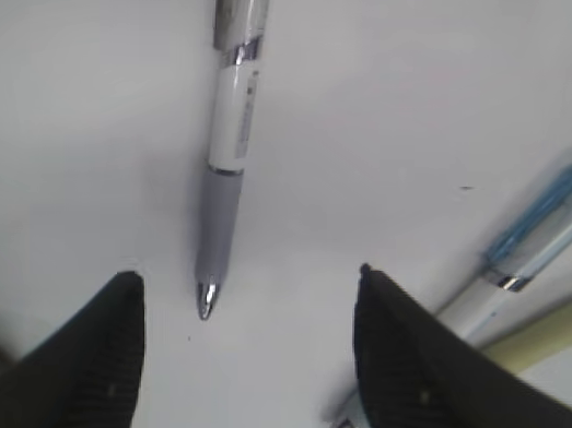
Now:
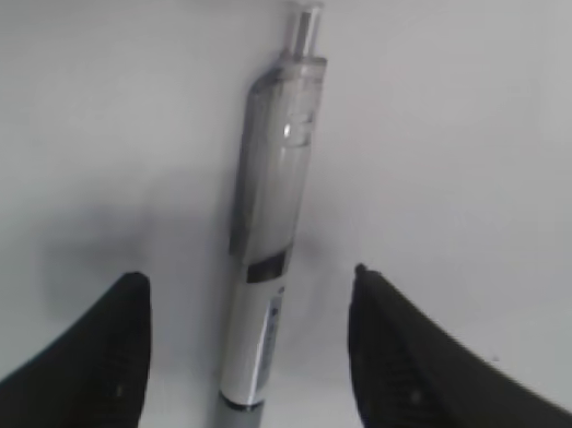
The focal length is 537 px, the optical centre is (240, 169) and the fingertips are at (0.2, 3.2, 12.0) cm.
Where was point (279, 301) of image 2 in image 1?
[254, 84]
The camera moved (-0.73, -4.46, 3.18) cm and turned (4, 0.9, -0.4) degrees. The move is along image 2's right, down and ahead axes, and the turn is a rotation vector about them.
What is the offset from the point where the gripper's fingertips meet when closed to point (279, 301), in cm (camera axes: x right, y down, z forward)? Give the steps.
In image 1: (254, 84)
Lens distortion: small
With the camera's turn undone = (254, 84) rotated by (-4, -0.9, 0.4) degrees = (246, 122)
Disparity in y = 122 - 301 = -179 px
Pixels from centre = 122 - 169 = -47 px
Depth = (focal length × move down - pixels from centre × move ahead) / disparity = (537 × (-4.46) - (-47) × 3.18) / (-179) = (-2395.02 - (-149.46)) / (-179) = -2245.56 / (-179) = 12.5 cm
Right of the camera = (x - centre x) × depth / focal length = (279 - 240) × 12.5 / 537 = 0.9 cm
Down from the camera = (y - centre y) × depth / focal length = (301 - 169) × 12.5 / 537 = 3.1 cm
Offset = (right, down, depth) - fingertips = (0.9, 3.1, 12.5) - (0.2, 3.2, 12.0) = (0.7, -0.1, 0.5) cm
Between the fingers? maybe
